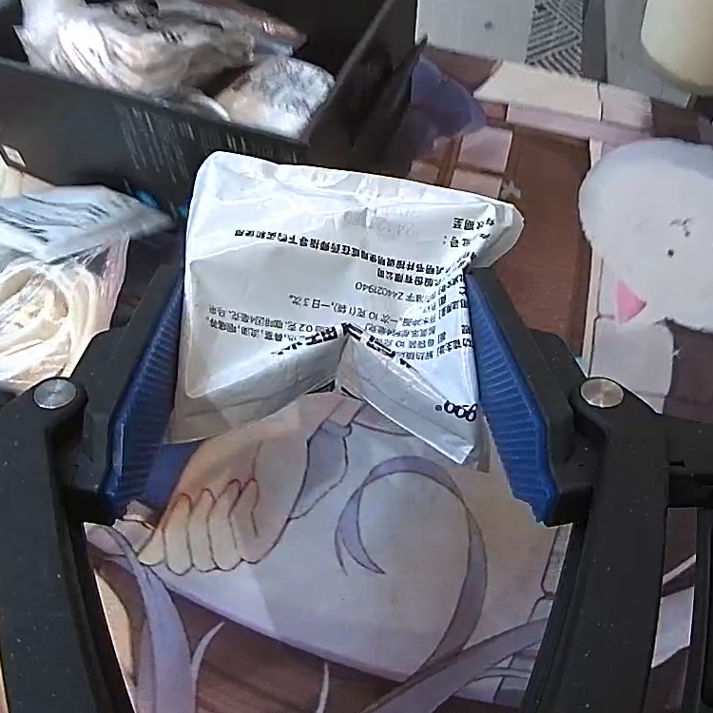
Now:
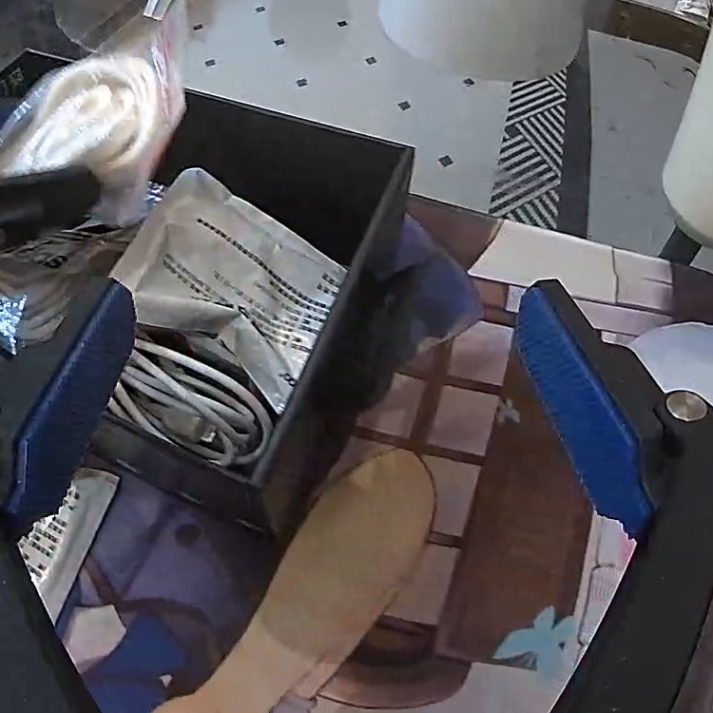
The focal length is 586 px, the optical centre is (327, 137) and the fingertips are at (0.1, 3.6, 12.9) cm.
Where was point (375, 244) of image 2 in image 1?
[384, 25]
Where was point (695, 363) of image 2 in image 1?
[672, 169]
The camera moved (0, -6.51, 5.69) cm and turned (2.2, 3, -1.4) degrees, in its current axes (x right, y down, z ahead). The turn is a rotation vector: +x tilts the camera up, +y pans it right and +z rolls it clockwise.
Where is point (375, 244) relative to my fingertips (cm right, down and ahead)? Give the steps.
Same point in image 1: (384, 25)
Lens distortion: small
Without the rotation = (384, 25) rotated by (-2.2, -3, 1.4) degrees = (355, 50)
Shift in y = 50 - 244 = -194 px
Pixels from centre = 50 - 137 = -87 px
Depth = (focal length * move down - pixels from centre * move ahead) / shift = (586 * (-6.51) - (-87) * 5.69) / (-194) = (-3814.86 - (-495.03)) / (-194) = -3319.83 / (-194) = 17.1 cm
Right of the camera = (x - centre x) * depth / focal length = (375 - 327) * 17.1 / 586 = 1.4 cm
Down from the camera = (y - centre y) * depth / focal length = (244 - 137) * 17.1 / 586 = 3.1 cm
From the fingertips = (right, down, depth) - fingertips = (1.4, 3.1, 17.1) - (0.1, 3.6, 12.9) = (1.3, -0.5, 4.2) cm
Would the fingertips close on that exact spot? no
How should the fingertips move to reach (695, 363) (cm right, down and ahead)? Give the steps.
Same point in image 1: (672, 169)
Lens distortion: too large to triangulate
Estimated depth ≈ 19.5 cm
Right of the camera ≈ 15.3 cm
Down from the camera ≈ 9.4 cm
From the fingertips = (right, down, depth) - fingertips = (15.3, 9.4, 19.5) - (0.1, 3.6, 12.9) = (15.2, 5.8, 6.6) cm
Would the fingertips close on that exact spot? no
